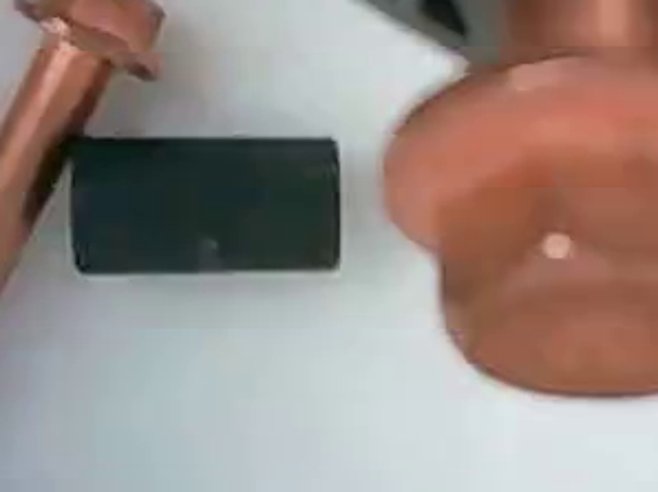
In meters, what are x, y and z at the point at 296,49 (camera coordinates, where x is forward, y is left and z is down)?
(0.288, 0.009, -0.056)

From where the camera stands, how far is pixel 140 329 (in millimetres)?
292

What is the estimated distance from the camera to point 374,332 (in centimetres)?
29.0

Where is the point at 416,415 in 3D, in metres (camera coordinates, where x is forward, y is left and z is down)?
(0.291, -0.025, 0.049)

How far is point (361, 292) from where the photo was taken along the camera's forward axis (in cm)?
28.9

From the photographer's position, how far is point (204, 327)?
0.957 ft

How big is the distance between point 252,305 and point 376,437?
2.07 inches

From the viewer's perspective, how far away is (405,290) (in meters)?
0.29

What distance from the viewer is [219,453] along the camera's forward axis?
0.961 feet

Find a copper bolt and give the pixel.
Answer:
(606, 212)

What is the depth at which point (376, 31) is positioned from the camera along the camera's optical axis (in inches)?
11.28

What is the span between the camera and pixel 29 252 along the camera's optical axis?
0.29m

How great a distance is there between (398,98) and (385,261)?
0.154 ft
